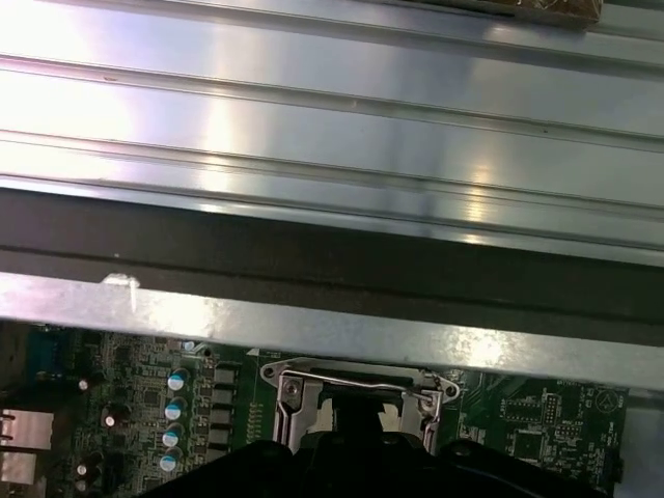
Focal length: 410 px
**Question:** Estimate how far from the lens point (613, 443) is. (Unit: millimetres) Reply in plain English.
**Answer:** In this image, the depth of point (613, 443) is roughly 220 mm.

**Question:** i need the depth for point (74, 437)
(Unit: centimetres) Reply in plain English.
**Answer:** Seen from the camera, point (74, 437) lies at a depth of 21 cm.

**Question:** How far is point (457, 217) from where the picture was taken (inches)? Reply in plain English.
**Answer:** Point (457, 217) lies at roughly 9 in from the camera.

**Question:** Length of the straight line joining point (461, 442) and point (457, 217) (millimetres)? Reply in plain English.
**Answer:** A string stretched from point (461, 442) to point (457, 217) would measure 141 mm.

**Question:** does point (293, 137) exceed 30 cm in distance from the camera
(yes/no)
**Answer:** No

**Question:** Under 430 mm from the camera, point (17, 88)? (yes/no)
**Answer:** Yes

